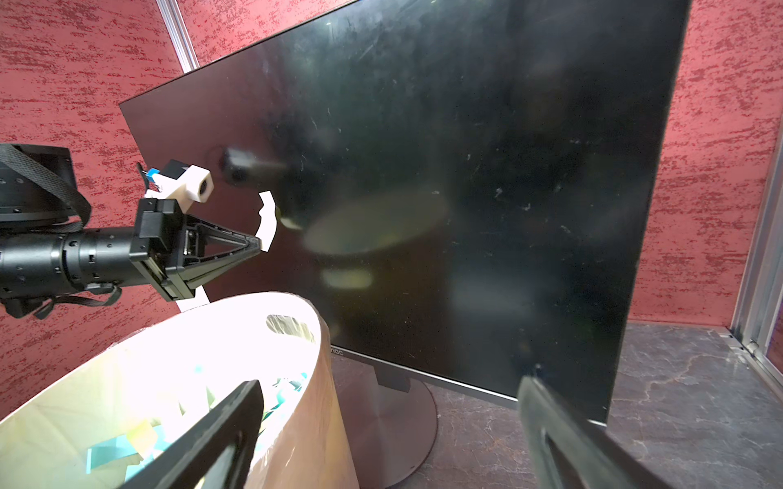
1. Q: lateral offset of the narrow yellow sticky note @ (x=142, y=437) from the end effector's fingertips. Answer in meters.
left 0.265 m
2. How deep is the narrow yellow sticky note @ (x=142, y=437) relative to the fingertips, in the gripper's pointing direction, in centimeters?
~11.1 cm
